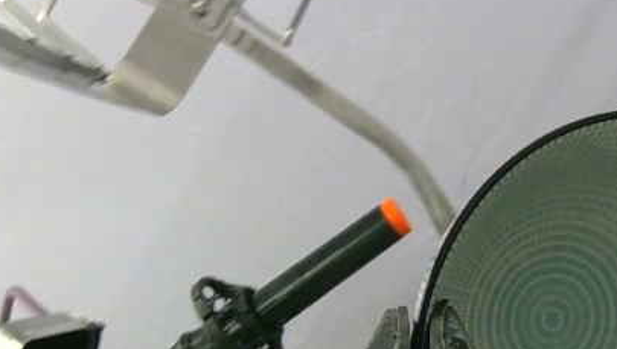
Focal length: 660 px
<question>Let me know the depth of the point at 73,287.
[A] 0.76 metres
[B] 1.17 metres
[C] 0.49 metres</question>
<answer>A</answer>
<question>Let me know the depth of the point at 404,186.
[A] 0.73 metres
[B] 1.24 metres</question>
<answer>A</answer>
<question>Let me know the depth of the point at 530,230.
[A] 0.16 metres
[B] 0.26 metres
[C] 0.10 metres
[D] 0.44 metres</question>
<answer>A</answer>
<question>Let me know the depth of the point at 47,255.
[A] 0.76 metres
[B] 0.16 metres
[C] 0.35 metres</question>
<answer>A</answer>
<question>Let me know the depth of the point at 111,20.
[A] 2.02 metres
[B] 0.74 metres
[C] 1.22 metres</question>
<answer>B</answer>
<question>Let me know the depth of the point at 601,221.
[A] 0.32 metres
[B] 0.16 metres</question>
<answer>B</answer>
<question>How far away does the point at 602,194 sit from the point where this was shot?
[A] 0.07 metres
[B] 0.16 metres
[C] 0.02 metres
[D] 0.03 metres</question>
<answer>B</answer>
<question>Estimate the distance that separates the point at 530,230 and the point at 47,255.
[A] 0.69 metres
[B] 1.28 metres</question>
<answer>A</answer>
